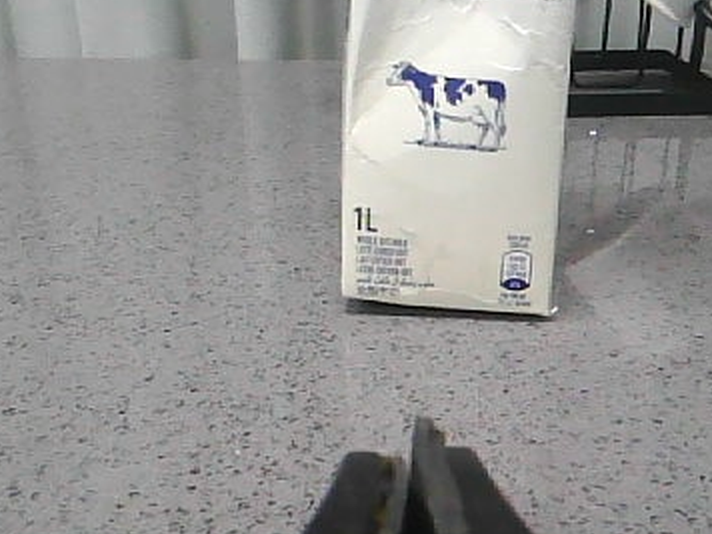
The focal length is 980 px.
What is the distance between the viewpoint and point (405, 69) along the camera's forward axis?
0.316 meters

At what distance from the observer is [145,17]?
0.769 m

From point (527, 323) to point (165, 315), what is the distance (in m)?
0.130

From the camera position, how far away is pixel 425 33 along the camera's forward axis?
1.021 ft

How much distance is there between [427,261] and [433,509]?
0.786 feet

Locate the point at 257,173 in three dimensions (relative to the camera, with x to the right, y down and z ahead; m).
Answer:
(-0.051, -0.048, 0.510)

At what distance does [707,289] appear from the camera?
14.37 inches

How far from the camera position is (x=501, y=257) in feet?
1.097

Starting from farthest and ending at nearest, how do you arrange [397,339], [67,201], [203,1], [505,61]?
[203,1], [67,201], [397,339], [505,61]

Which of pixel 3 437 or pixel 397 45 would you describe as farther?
pixel 397 45

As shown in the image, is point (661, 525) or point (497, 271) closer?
point (661, 525)

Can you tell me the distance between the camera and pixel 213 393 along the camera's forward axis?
305 millimetres

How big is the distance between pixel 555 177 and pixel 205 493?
15.1cm

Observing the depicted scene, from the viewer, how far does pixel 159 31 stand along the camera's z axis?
2.537 ft

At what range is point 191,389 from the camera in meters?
0.308

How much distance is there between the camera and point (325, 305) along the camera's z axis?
0.362 meters

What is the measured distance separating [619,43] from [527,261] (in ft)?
1.583

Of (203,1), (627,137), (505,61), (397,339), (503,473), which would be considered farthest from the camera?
(203,1)

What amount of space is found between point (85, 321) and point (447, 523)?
279 mm

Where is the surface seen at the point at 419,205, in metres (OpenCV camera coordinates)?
(0.021, -0.021, 0.331)

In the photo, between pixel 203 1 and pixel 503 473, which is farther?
pixel 203 1

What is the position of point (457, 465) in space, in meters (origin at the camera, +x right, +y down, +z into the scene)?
(0.012, 0.023, 0.114)

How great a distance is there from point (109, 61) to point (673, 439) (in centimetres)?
61.0
